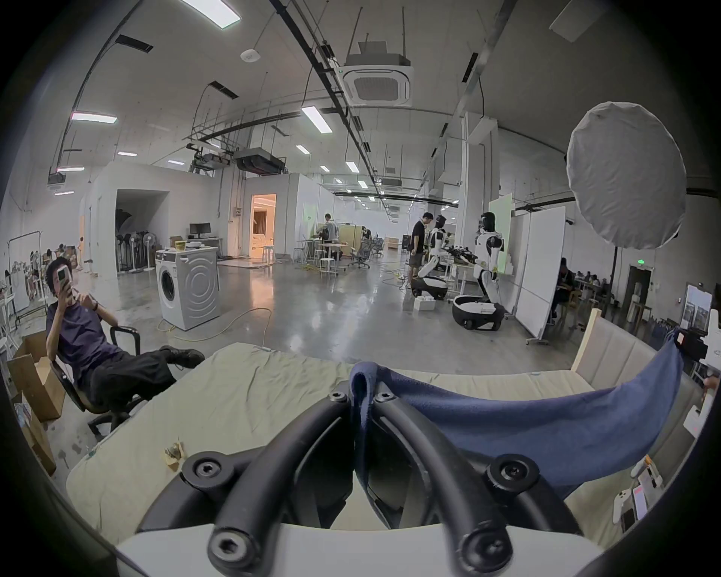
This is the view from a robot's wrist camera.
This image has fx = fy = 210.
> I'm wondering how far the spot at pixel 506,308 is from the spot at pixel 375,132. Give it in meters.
approximately 6.41 m
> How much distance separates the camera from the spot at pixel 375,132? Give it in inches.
approximately 228 in
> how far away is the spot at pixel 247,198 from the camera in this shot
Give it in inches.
approximately 254 in
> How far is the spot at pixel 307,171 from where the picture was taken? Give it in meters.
approximately 6.85 m
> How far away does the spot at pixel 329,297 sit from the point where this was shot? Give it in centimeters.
approximately 358 cm
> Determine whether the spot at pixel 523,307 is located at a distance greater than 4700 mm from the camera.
no
